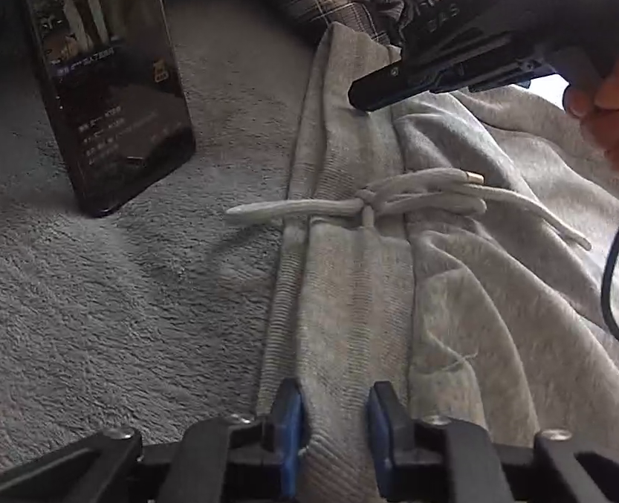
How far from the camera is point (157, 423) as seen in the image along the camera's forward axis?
0.174m

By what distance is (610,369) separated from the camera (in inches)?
8.42

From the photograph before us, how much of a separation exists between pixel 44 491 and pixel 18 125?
0.719 ft

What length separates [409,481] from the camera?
0.319 feet

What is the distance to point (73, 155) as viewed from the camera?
219 millimetres

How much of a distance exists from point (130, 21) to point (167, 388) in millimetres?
166

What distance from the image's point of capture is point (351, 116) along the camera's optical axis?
0.329m

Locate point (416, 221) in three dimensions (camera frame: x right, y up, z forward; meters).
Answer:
(0.053, 0.015, 0.268)

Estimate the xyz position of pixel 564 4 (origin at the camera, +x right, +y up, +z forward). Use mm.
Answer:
(108, 107, 202)

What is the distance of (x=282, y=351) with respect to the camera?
0.205 metres

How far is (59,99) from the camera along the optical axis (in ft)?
0.685

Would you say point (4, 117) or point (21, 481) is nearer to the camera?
point (21, 481)

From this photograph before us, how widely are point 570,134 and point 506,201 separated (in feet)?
0.651

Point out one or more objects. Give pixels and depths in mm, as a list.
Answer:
- knotted drawstring (389, 205): 264 mm
- grey fleece blanket (33, 294): 188 mm
- phone (99, 34): 219 mm

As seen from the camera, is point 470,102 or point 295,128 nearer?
point 295,128

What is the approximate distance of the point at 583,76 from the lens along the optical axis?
0.217m

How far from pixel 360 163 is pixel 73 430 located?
0.204 meters

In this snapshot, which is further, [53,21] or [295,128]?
[295,128]
